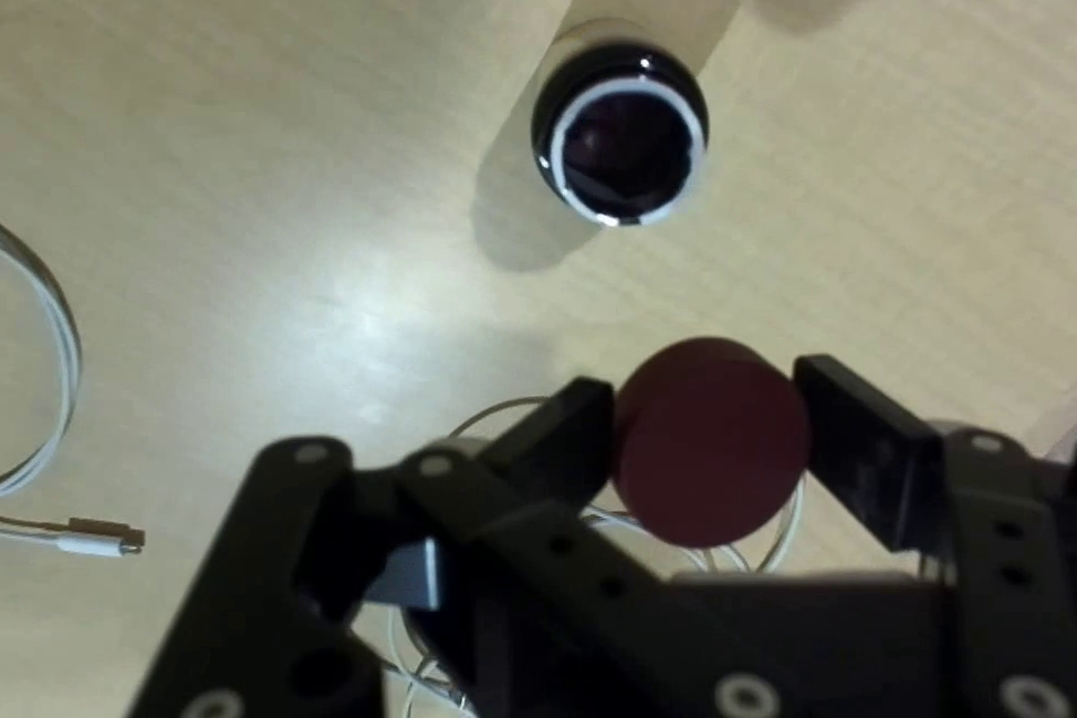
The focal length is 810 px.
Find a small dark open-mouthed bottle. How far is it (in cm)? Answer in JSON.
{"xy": [621, 136], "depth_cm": 19.6}
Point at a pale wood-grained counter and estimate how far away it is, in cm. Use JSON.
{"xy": [281, 132], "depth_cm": 28.0}
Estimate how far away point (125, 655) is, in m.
0.384
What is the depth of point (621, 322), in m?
0.311
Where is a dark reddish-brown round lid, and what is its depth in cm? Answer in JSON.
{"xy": [709, 444], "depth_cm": 15.6}
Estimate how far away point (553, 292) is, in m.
0.305
